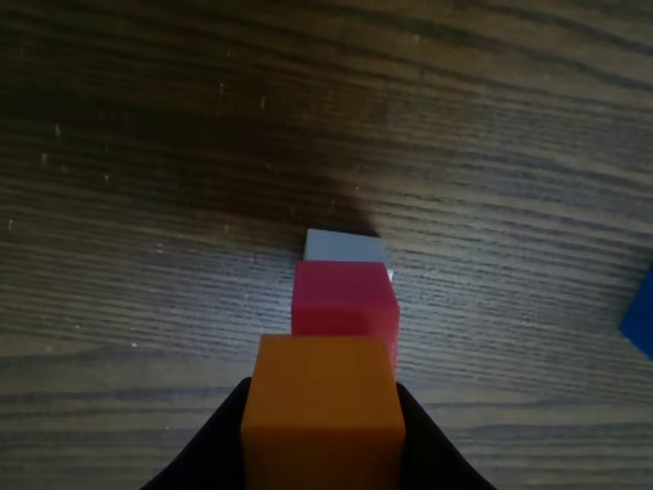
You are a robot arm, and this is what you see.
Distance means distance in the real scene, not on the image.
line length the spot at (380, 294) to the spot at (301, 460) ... 4.6 cm
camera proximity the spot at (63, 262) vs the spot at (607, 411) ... the spot at (63, 262)
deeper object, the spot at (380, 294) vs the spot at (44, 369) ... the spot at (44, 369)
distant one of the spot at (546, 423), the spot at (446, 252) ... the spot at (546, 423)
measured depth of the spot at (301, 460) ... 7.1 cm
